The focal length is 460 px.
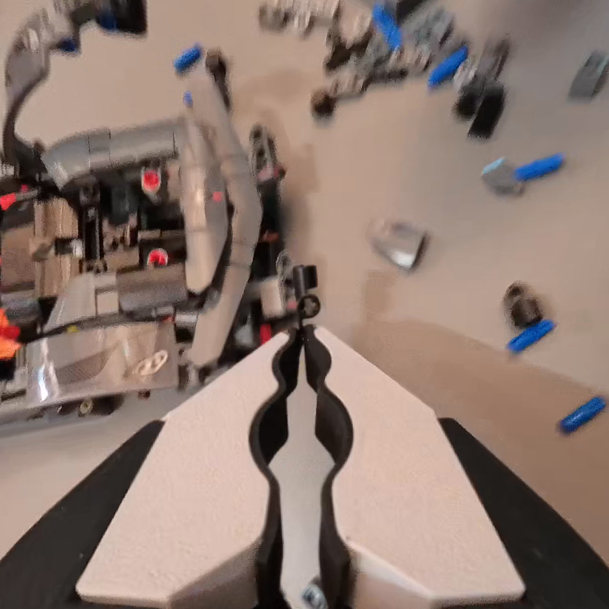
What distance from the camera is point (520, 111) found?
19.2 centimetres

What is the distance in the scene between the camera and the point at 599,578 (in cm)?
6.0

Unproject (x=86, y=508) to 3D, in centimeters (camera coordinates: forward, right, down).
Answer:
(7.1, -3.6, 3.4)

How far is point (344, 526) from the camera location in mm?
68

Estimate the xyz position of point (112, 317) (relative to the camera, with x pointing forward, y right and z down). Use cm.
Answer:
(16.4, -6.8, 0.6)

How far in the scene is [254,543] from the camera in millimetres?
65

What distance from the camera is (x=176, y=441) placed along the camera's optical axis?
3.39 inches

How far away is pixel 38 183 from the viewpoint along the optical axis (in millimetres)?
198

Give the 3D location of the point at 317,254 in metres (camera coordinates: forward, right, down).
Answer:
(0.198, 0.005, -0.018)

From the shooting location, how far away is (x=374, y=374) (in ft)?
0.356

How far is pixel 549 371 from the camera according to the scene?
0.521 feet

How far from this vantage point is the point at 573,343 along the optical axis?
160mm
